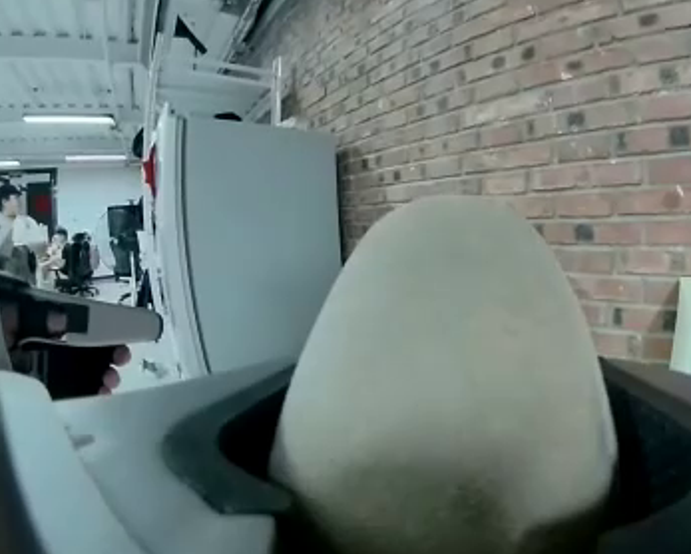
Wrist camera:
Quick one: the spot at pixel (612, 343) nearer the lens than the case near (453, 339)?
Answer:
No
